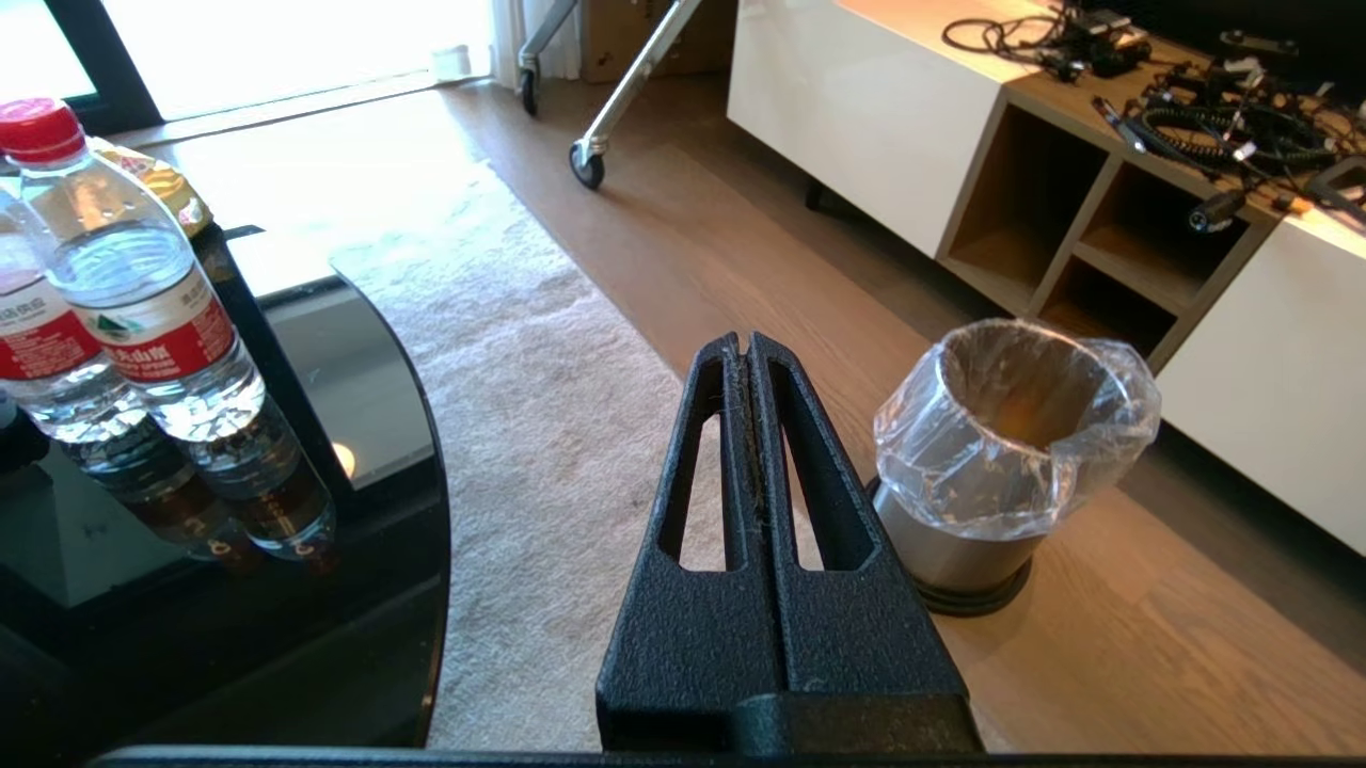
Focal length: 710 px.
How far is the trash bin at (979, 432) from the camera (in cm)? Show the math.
True size ≈ 21.5 cm
Edge pixels: (910, 370), (1070, 513)
Size in pixels = √((1070 - 910)² + (513 - 370)²) = 215 px
Distance from the camera = focal length × true size / size in pixels = 710 × 21.5 / 215 = 71.0 cm
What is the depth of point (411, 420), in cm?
43.5
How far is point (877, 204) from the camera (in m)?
1.262
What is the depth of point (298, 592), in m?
0.352
